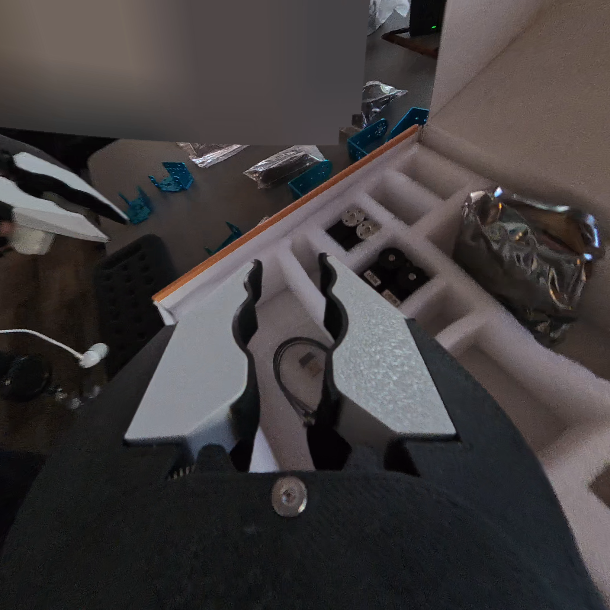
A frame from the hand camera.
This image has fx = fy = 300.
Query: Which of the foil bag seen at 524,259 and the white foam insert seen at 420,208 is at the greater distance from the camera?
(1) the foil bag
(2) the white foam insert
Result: 2
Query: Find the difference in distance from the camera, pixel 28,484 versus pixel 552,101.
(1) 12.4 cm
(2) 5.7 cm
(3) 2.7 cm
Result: 2
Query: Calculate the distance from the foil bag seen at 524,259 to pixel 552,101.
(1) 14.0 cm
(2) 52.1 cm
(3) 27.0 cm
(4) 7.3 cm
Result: 1
